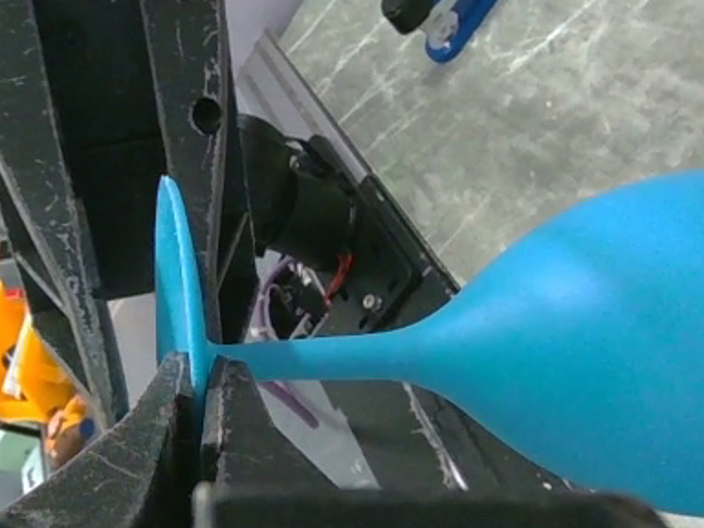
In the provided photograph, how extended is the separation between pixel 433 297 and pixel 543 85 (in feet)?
0.485

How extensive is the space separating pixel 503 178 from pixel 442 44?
127mm

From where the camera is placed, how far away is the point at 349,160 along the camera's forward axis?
637 millimetres

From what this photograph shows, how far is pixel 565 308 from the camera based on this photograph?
157mm

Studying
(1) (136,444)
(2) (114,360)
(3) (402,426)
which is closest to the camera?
(1) (136,444)

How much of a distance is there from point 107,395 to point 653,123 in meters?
0.355

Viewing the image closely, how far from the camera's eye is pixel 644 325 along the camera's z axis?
0.152 metres

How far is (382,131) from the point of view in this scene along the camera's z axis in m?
0.621

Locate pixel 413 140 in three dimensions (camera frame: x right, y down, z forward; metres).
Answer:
(0.042, -0.090, 0.589)

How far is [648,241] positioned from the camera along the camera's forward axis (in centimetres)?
16.0

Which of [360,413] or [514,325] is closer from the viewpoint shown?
[514,325]

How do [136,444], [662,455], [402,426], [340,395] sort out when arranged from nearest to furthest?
[136,444], [662,455], [402,426], [340,395]

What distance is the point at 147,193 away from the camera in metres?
0.199

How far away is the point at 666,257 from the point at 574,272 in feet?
0.053

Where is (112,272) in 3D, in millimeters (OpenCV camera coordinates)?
(-62, 2, 199)

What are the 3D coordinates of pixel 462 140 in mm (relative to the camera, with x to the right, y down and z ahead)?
(72, -83, 550)

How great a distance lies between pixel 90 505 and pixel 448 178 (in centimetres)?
49.3

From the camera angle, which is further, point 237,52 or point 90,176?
point 237,52

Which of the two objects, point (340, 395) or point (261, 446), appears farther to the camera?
point (340, 395)

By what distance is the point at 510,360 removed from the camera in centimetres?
15.9

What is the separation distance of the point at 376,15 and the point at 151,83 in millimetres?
510

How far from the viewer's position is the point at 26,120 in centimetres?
18.2

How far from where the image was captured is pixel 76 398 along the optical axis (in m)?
0.887
